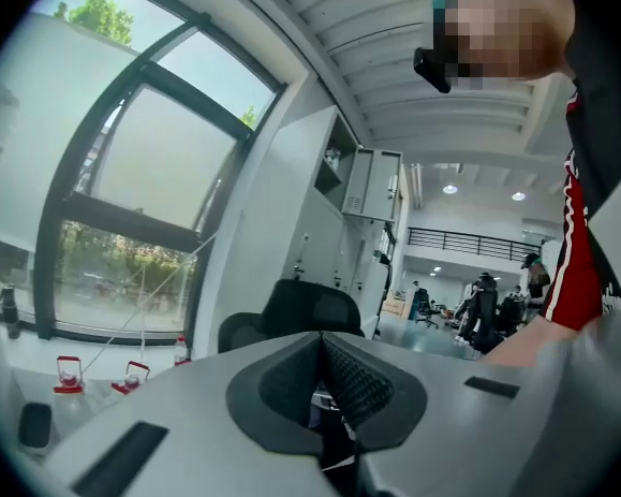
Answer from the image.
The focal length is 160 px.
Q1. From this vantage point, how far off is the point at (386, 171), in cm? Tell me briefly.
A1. Close to 78.6 cm.

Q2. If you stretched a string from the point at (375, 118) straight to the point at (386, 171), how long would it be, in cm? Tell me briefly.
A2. It comes to 149.5 cm.

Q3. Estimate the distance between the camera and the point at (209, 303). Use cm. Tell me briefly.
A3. I'd say 82.3 cm.

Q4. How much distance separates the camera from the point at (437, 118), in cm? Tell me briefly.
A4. Roughly 124.5 cm.

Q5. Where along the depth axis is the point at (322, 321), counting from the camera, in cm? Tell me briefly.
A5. Roughly 50.1 cm from the viewpoint.

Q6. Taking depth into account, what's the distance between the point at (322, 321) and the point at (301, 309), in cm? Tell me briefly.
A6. I'd say 8.9 cm.

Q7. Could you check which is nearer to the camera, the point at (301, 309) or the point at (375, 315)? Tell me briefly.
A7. I'd say the point at (301, 309).

